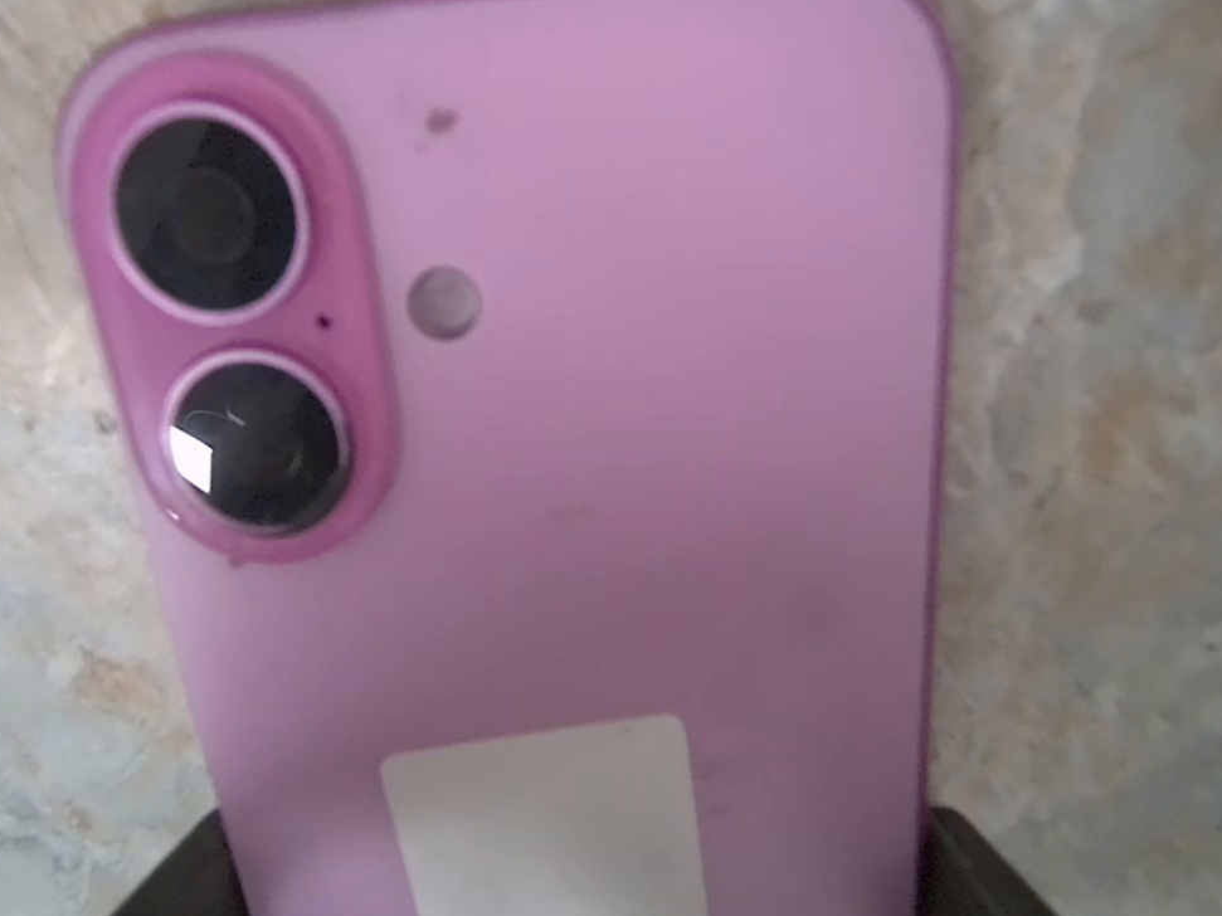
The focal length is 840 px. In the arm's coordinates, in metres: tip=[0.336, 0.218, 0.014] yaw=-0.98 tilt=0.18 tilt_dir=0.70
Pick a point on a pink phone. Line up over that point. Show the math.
Pink phone: at (575, 415)
Going straight down, the gripper lands at: (550, 864)
Error right in the image ≈ 0.002 m
Error up in the image ≈ 0.053 m
Image right, in the arm's axes = (cos(yaw), sin(yaw)) = (cos(-0.98), sin(-0.98)) = (0.557, -0.830)
Image up, in the arm's axes = (-sin(yaw), cos(yaw)) = (0.830, 0.557)
Move = error right × image right + error up × image up = 0.002 × (0.557, -0.830) + 0.053 × (0.830, 0.557) = (0.045, 0.028) m
Goal = tip + move = (0.336, 0.218) + (0.045, 0.028) = (0.381, 0.246) m
Length of the move = √(0.045² + 0.028²) = 0.053 m
Already lined up (within 0.02 m)? 0.053 ≥ 0.02, so no
